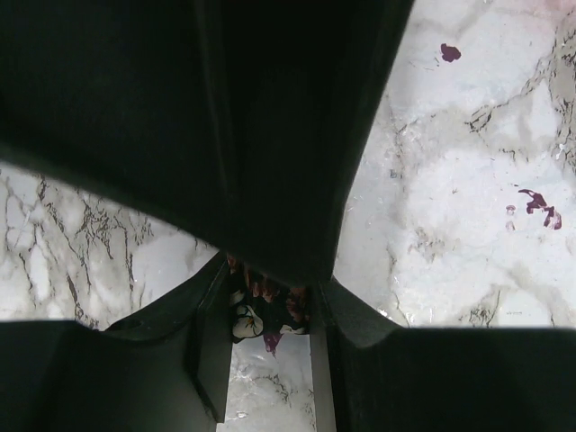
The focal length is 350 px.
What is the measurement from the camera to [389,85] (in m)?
0.159

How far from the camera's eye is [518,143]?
0.525 ft

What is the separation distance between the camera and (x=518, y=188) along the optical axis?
16.0cm

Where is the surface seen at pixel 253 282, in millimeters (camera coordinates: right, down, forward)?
(-12, 21, 119)

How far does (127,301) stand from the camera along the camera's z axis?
160mm

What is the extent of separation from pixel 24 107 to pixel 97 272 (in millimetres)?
127

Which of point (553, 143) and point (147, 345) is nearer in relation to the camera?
point (147, 345)

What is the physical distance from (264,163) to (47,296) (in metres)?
0.149

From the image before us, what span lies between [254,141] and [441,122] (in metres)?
0.125

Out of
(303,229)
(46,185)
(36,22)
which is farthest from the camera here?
(46,185)

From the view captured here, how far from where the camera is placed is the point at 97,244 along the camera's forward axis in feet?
0.522

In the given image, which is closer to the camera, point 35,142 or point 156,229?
point 35,142

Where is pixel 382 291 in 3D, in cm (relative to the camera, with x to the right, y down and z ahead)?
(4.2, 3.2, 16.1)

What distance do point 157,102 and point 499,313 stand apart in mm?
171

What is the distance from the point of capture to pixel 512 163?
6.30 inches

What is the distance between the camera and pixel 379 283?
161 millimetres

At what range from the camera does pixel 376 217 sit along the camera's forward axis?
160mm

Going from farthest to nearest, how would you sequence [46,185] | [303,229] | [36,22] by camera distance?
1. [46,185]
2. [303,229]
3. [36,22]

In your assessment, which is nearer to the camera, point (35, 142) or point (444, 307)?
point (35, 142)

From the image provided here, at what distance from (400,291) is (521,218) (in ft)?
0.214

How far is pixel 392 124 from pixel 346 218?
47 millimetres

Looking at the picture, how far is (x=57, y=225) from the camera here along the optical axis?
0.159m

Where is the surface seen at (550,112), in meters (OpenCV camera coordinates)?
(0.119, -0.050, 0.160)
